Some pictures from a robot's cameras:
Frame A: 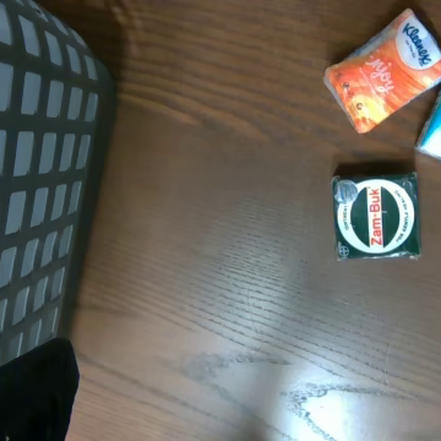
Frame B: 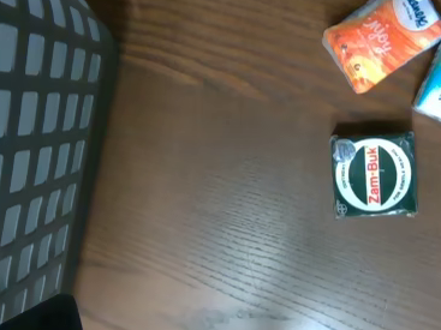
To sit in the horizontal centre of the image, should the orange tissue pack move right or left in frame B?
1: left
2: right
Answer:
1
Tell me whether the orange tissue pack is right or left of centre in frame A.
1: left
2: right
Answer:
2
